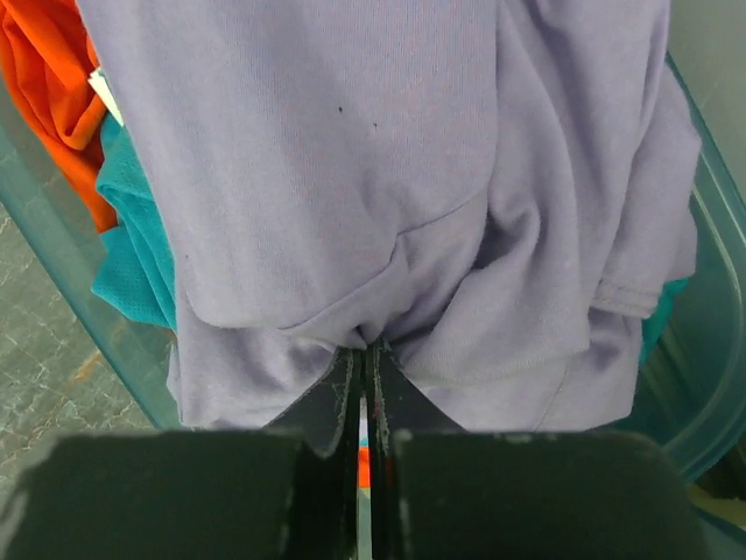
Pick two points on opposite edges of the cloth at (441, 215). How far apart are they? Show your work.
True size: about 16.1 cm
Opposite edges: (161, 215), (689, 215)
Apparent size = 689 - 161 = 528 px
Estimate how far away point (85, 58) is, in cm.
19.2
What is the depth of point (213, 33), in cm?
10.2
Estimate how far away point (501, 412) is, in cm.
15.0
